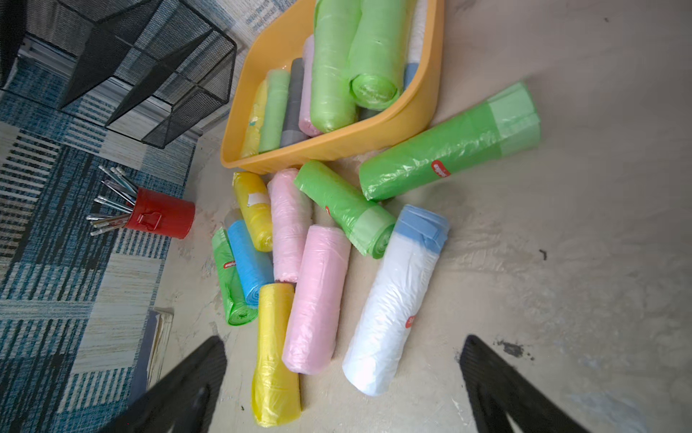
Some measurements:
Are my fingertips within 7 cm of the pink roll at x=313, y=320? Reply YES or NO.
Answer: NO
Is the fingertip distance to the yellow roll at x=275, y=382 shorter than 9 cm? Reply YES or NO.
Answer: NO
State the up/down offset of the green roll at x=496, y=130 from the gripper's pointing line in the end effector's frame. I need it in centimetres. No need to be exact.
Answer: up: 6
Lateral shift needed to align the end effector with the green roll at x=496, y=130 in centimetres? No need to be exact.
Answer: right: 12
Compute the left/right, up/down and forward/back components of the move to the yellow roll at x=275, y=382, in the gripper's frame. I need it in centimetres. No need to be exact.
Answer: left: 7, down: 18, forward: 9
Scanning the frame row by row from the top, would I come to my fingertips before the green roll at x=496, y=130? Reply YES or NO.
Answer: NO
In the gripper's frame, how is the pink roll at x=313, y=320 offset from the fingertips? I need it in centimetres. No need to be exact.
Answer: left: 3, down: 11, forward: 11
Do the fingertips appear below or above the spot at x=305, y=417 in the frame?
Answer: above
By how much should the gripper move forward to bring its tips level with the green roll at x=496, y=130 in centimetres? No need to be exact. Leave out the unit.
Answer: 13
